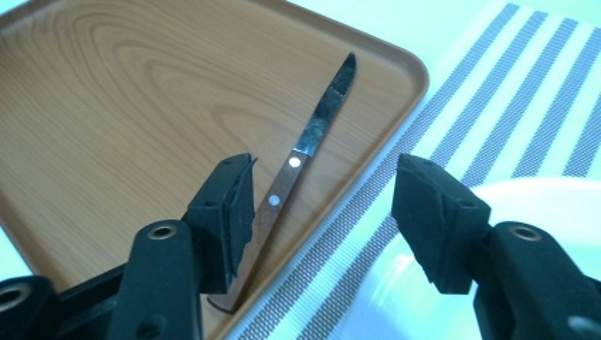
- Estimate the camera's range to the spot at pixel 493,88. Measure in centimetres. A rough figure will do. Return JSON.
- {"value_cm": 22}
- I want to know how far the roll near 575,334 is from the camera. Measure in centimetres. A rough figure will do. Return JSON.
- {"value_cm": null}
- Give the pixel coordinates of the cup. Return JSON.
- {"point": null}
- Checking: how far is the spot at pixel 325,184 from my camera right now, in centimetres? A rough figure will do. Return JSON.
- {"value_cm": 19}
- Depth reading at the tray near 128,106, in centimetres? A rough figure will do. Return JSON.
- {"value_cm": 23}
